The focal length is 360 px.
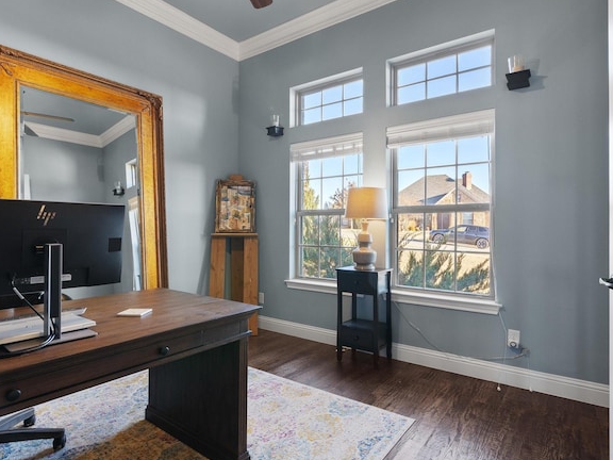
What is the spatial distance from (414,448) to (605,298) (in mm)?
1612

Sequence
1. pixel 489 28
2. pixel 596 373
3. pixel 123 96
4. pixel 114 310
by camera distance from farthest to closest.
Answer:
pixel 123 96 > pixel 489 28 > pixel 596 373 > pixel 114 310

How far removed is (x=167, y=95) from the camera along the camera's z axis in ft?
12.0

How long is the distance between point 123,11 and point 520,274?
405cm

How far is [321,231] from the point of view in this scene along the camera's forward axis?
3.82 metres

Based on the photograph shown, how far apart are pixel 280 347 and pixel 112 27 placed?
3316 millimetres

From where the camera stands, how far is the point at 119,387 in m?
2.59

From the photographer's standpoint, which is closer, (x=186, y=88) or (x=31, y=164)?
(x=31, y=164)

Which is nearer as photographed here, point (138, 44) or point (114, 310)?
point (114, 310)

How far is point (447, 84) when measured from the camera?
9.99 ft

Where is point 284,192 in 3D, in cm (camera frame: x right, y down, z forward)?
(-24, -41, 395)

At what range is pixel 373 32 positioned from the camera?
131 inches

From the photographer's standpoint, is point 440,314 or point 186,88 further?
point 186,88

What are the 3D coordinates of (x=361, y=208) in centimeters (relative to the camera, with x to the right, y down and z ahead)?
(46, -18, 299)

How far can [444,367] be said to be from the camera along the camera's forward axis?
2910 mm

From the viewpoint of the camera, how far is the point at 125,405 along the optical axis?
232 centimetres

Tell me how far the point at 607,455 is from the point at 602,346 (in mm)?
773

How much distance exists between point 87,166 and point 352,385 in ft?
9.14

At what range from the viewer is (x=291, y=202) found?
154 inches

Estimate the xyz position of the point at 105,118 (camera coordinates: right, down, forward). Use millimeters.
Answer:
(-1774, -982, 3204)

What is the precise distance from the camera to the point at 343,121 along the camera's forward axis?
3539mm

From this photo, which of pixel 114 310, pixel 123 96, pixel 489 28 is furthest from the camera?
pixel 123 96

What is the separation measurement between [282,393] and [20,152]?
2.60 metres
